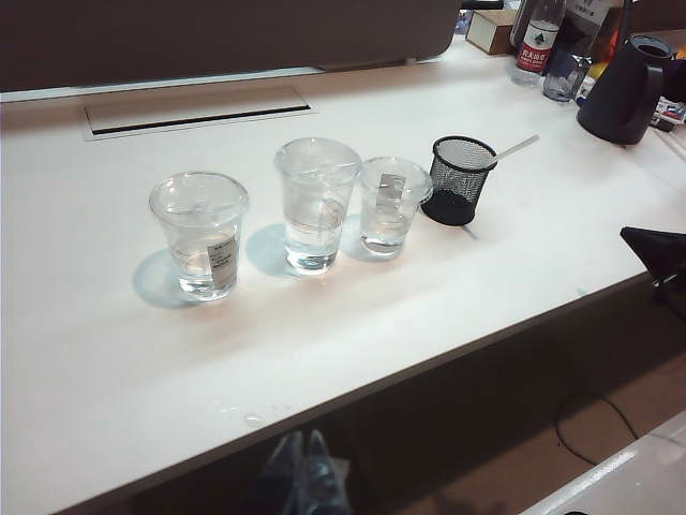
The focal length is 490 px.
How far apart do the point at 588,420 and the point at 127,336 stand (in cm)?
126.0

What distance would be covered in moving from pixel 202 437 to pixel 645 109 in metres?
0.973

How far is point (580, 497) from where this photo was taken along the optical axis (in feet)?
1.389

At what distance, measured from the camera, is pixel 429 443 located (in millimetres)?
1224

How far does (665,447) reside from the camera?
1.550ft

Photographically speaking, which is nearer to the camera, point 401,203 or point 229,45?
point 401,203

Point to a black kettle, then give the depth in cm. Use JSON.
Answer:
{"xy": [632, 87], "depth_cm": 92.9}

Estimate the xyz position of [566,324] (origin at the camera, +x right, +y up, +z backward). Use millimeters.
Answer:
(697, -214, -1588)

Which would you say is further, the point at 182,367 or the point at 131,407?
the point at 182,367

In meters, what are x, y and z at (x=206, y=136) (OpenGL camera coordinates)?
(-0.242, 0.203, -0.811)

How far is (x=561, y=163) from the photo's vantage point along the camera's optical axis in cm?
90.5

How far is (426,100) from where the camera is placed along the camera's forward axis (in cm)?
103.0

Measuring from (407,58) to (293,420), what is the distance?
0.927 m

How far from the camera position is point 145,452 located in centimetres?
42.7

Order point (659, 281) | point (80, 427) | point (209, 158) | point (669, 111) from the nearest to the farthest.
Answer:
point (80, 427) → point (659, 281) → point (209, 158) → point (669, 111)

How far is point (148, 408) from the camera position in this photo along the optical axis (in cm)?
45.6

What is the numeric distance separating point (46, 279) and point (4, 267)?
5.2 cm

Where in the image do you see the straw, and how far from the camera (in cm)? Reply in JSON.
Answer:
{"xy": [516, 147], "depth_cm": 91.0}

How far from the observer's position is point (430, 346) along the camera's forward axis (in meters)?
0.553
